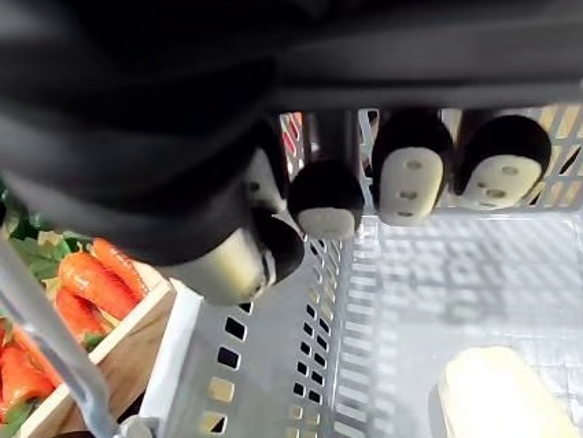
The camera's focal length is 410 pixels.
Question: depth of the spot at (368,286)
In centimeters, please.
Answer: The spot at (368,286) sits about 36.4 centimeters away.

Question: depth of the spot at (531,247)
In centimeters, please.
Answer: The spot at (531,247) sits about 34.4 centimeters away.

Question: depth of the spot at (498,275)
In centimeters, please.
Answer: The spot at (498,275) sits about 34.1 centimeters away.

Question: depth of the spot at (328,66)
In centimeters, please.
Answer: The spot at (328,66) sits about 6.5 centimeters away.

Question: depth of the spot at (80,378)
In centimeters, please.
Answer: The spot at (80,378) sits about 14.2 centimeters away.

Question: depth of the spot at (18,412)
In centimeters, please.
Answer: The spot at (18,412) sits about 41.0 centimeters away.

